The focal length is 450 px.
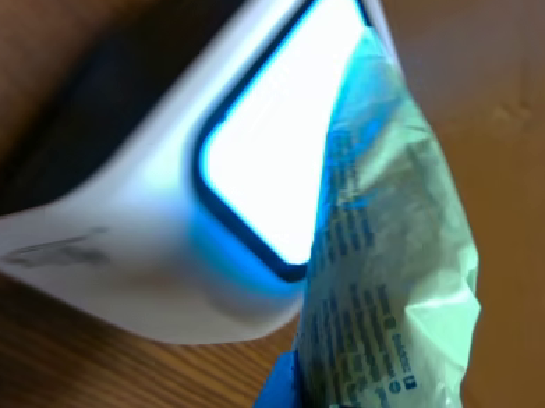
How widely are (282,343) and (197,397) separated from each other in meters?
0.058

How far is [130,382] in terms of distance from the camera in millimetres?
169

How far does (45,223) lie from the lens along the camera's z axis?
10.8 centimetres

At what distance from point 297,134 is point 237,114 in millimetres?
23

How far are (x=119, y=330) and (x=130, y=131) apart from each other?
95 mm

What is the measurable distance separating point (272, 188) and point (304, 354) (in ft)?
0.174

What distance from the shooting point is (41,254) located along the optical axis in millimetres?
121

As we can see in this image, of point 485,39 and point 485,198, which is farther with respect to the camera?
point 485,198

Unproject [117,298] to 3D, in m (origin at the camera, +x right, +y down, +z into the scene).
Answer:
(-0.044, 0.028, 0.137)

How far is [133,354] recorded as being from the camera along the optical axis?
17.1 cm

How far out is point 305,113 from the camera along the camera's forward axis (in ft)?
0.406

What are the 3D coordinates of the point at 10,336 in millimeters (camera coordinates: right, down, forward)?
(-76, 39, 141)

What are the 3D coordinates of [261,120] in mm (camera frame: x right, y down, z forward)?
(-2, -21, 113)

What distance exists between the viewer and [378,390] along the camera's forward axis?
0.068m

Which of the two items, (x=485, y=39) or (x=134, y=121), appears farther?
(x=485, y=39)

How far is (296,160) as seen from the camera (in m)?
0.127

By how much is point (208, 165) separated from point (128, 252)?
0.099 feet

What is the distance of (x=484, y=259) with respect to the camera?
322 millimetres

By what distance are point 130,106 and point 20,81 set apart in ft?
0.206

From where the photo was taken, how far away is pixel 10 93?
0.146 meters

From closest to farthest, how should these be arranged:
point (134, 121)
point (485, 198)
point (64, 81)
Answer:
point (134, 121)
point (64, 81)
point (485, 198)

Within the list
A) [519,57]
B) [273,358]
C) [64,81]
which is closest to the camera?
[64,81]

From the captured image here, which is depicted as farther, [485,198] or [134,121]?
[485,198]
